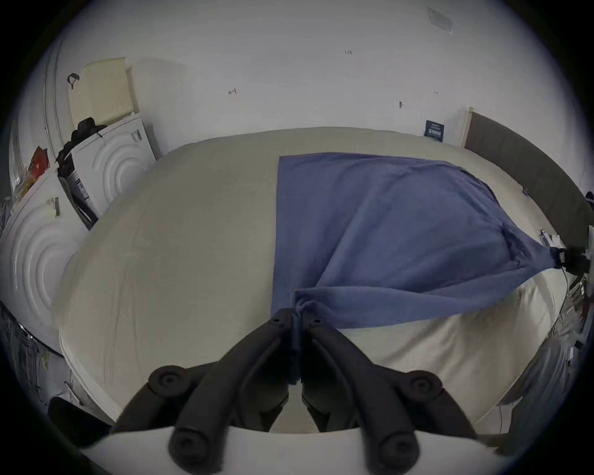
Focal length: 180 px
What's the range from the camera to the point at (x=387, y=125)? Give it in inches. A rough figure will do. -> Estimated at 33 in.
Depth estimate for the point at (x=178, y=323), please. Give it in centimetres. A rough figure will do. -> The point at (x=178, y=323) sits about 17 cm away.
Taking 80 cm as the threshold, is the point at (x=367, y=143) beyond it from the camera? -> no
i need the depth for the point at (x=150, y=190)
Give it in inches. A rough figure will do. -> Roughly 18 in.
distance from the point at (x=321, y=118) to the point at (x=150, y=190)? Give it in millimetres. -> Around 913 mm, point to point.
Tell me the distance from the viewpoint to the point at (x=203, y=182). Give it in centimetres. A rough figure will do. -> The camera is 41 cm from the point at (x=203, y=182).
